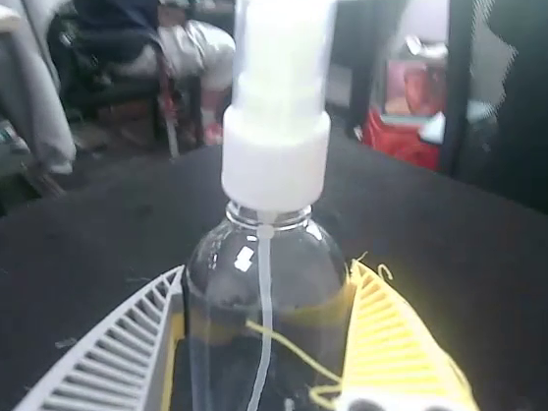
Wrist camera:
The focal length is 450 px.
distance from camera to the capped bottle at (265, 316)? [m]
About 0.103 m from the camera.
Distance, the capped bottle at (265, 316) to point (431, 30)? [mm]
Looks like 1701 mm.
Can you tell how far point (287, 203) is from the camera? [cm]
Maybe 9.7 cm.
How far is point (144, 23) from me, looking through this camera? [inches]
That's 58.3 in.
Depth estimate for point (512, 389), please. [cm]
Somewhere near 23.6 cm.
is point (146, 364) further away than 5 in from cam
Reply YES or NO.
NO
